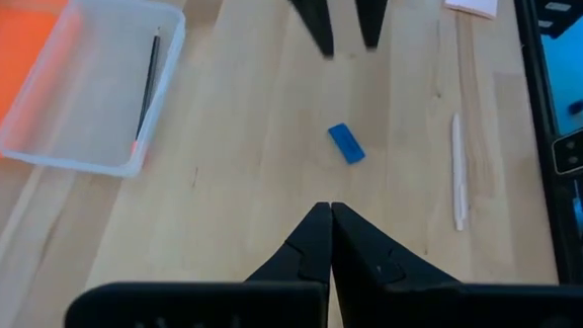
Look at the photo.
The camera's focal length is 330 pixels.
> whats closer to the camera point (404, 10) or point (33, 222)
Answer in a sentence.
Out of point (404, 10) and point (33, 222), closest to the camera is point (33, 222).
> Compute the depth of point (35, 205) in camera coordinates. Answer in a sentence.
Point (35, 205) appears at a camera distance of 0.334 metres.
> need distance point (436, 96) to point (239, 44)
Answer in a sentence.
The distance from point (436, 96) to point (239, 44) is 0.261 metres.
> Camera distance of point (34, 259)? Answer in a sentence.
The depth of point (34, 259) is 0.315 metres.
> How far is point (351, 304) from me, looking through this camera? Answer in a sentence.
The distance from the camera to point (351, 304) is 0.077 metres.
> How far back from the lens is point (239, 44)? Answer in a sentence.
Measured from the camera, point (239, 44) is 0.424 metres away.
> Given 0.27 metres, is point (436, 96) nearer the camera than that?
No
